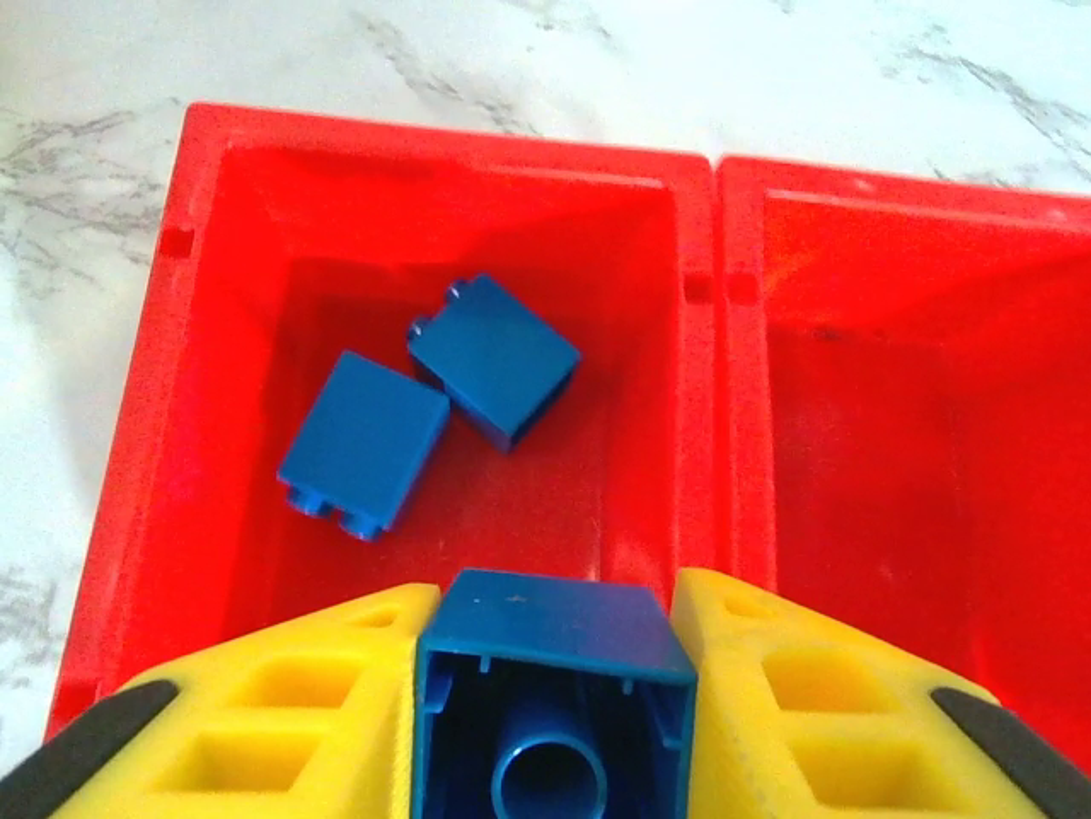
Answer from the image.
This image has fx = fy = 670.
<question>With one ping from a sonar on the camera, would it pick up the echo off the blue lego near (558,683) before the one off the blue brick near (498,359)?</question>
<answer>Yes.</answer>
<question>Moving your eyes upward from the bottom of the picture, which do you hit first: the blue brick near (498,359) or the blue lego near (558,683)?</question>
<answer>The blue lego.</answer>
